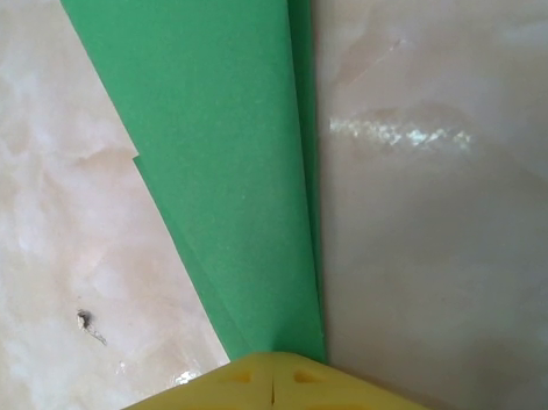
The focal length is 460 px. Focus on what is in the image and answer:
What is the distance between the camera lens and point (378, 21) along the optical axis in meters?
0.074

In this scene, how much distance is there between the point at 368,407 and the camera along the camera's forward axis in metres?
0.069

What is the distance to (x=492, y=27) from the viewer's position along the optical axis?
0.066m

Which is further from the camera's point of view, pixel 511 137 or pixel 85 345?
pixel 85 345

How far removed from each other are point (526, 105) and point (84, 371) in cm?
12.5

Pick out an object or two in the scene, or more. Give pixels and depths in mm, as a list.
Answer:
- paper plane (227, 129): 87 mm

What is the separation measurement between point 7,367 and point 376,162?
139mm

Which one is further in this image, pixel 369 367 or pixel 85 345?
pixel 85 345

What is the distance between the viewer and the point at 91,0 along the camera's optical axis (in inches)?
3.92

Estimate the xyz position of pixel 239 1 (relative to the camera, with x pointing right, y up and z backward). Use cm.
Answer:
(-0.6, 3.6, -8.0)

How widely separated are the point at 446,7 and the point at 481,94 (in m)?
0.014

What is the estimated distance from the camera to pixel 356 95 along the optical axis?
7.8cm

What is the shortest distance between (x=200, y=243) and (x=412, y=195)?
4.4 centimetres

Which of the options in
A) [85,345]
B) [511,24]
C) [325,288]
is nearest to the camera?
[511,24]

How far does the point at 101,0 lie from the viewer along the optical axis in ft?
0.321

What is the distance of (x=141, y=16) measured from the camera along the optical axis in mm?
93

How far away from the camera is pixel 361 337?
0.084 m

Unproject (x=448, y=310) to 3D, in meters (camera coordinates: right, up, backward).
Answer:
(0.029, -0.018, -0.076)
